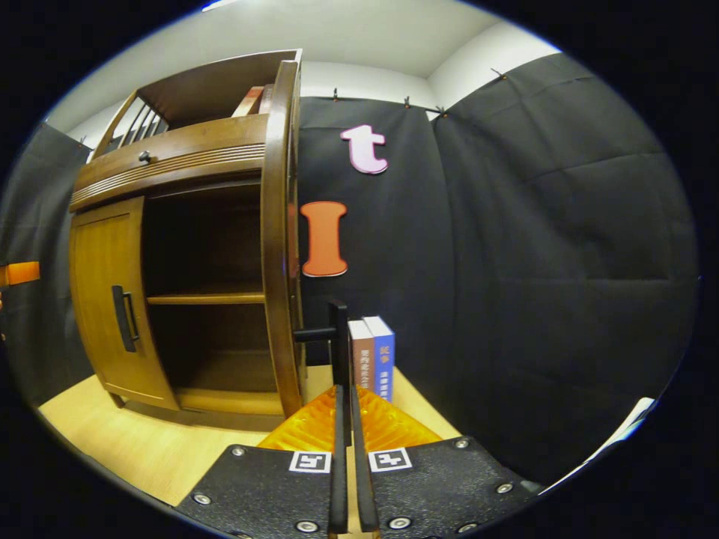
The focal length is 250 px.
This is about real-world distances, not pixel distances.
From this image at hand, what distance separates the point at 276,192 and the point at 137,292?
1.207 ft

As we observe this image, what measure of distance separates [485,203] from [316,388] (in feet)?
3.234

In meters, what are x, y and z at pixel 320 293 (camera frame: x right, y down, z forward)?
(-0.152, 0.107, 0.941)

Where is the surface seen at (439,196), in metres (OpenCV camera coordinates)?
(0.386, -0.392, 1.056)

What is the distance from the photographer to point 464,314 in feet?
3.153

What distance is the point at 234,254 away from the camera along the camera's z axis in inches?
28.66

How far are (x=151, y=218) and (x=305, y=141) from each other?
2.678ft

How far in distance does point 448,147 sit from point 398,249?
71.7 cm

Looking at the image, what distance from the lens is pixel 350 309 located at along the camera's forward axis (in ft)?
3.161

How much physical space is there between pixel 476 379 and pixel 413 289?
52.5 cm

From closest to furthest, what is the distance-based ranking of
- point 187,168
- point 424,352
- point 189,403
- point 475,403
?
1. point 187,168
2. point 189,403
3. point 475,403
4. point 424,352

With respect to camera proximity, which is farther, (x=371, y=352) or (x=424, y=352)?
(x=424, y=352)

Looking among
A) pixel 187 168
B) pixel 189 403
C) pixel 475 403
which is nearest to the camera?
pixel 187 168

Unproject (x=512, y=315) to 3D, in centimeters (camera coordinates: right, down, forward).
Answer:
(54.5, 17.7, 71.1)

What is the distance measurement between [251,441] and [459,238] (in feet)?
3.722

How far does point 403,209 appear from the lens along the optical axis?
3.344 feet

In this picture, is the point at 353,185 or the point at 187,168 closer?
the point at 187,168

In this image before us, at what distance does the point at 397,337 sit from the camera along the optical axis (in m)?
0.990

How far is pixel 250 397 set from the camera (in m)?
0.471

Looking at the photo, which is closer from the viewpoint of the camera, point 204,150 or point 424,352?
point 204,150

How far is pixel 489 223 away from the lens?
2.786 feet

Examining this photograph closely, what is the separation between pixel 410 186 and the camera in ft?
3.396

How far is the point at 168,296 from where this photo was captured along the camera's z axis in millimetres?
366
